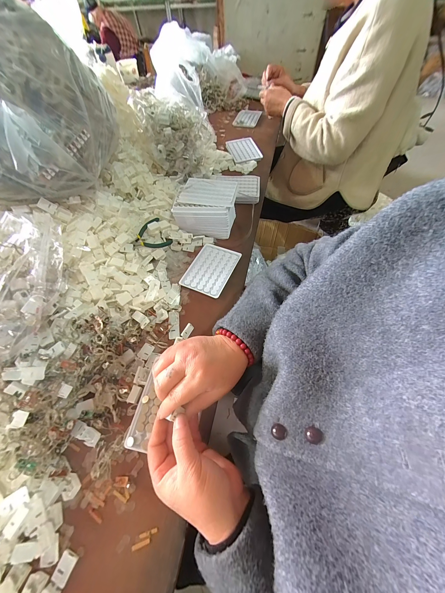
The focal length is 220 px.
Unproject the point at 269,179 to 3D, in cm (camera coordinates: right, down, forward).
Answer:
(20.2, -49.8, 92.1)

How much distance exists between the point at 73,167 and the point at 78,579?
58.1 cm

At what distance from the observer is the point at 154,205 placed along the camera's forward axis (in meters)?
0.534

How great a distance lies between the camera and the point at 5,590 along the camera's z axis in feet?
0.796

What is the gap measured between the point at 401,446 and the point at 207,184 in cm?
54.1

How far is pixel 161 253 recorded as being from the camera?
0.491m

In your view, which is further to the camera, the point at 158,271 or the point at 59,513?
the point at 158,271

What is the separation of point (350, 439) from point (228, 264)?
1.226 feet

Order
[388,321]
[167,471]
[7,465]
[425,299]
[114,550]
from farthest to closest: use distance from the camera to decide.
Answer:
[7,465] → [114,550] → [167,471] → [388,321] → [425,299]

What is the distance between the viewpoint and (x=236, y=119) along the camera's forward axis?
36.39 inches

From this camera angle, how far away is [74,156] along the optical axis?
39.6 centimetres

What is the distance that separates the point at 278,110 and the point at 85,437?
3.712 feet

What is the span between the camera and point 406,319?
177mm

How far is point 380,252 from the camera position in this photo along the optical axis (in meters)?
0.195

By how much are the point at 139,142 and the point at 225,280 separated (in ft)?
1.708

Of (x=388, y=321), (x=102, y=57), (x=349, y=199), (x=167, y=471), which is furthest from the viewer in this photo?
(x=102, y=57)

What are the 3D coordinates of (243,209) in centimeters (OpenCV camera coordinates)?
(5.6, -23.6, 58.7)

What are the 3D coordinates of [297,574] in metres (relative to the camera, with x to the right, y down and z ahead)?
(0.051, 0.188, 0.146)

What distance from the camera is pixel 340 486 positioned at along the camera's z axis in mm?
179

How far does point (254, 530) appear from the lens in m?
0.204

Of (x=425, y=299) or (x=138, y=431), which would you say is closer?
(x=425, y=299)

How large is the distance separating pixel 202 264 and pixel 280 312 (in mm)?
280

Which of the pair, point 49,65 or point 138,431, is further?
point 49,65
